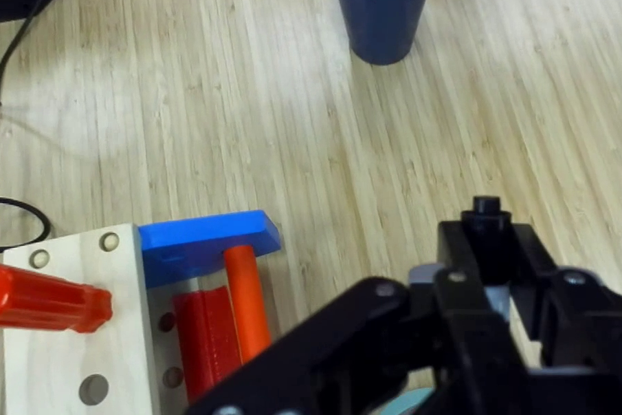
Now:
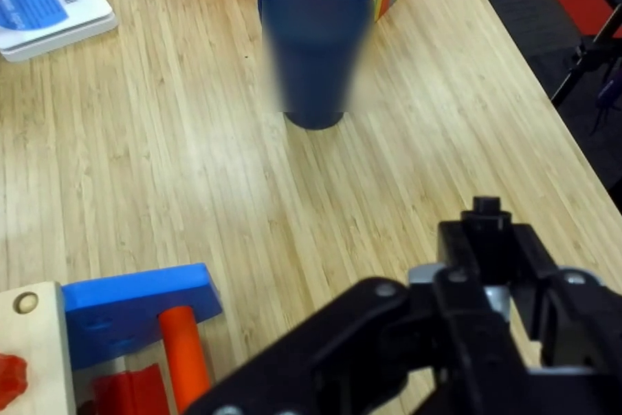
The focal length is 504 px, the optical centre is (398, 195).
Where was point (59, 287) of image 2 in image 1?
[136, 228]
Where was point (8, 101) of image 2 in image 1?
[95, 26]
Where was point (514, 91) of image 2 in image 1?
[601, 25]
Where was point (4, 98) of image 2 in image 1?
[91, 23]
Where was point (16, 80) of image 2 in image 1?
[100, 5]
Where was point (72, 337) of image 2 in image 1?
[151, 266]
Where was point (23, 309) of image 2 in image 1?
[107, 247]
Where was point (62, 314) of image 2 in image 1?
[139, 254]
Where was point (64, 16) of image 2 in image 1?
out of view
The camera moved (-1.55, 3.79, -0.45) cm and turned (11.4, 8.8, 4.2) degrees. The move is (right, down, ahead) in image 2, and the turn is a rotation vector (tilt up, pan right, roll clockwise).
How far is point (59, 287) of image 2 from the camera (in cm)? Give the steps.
In image 1: (136, 228)
Lens distortion: small
Without the rotation = (136, 228) rotated by (-11.4, -8.8, -4.2) degrees = (22, 366)
Disparity in y = 366 - 287 = 79 px
Pixels from centre = 366 - 195 = 171 px
Depth = (focal length · move down - pixels from centre · move ahead) / disparity = (504 · 3.79 - 171 · (-0.45)) / 79 = (1910.16 - (-76.95)) / 79 = 1987.11 / 79 = 25.2 cm
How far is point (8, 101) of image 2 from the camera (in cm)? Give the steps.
In image 1: (95, 26)
Lens distortion: small
Without the rotation = (95, 26) rotated by (-11.4, -8.8, -4.2) degrees = (-14, 146)
Disparity in y = 146 - 101 = 45 px
Pixels from centre = 146 - 195 = -49 px
Depth = (focal length · move down - pixels from centre · move ahead) / disparity = (504 · 3.79 - (-49) · (-0.45)) / 45 = (1910.16 - 22.05) / 45 = 1888.11 / 45 = 42.0 cm
